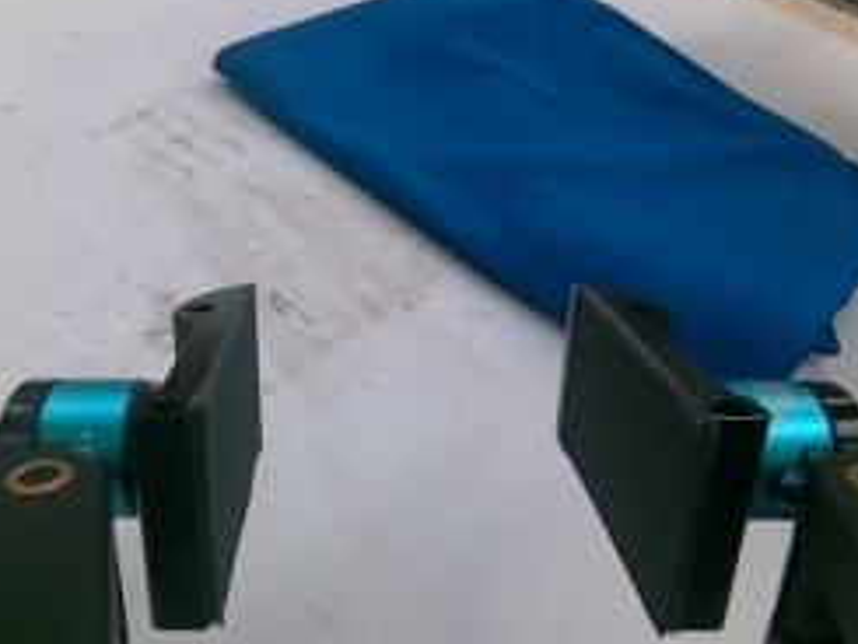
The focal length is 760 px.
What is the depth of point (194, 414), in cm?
7.9
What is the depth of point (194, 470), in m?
0.080
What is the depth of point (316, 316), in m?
0.219
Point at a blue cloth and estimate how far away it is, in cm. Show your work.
Position in the image: (492, 103)
Edges: (363, 4), (831, 325)
Span in the image = √((831 - 363)² + (325 - 4)²) = 568 px
Physical span ≈ 22.2 cm
Depth = focal length × physical span / span in the image = 760 × 22.2 / 568 = 29.7 cm
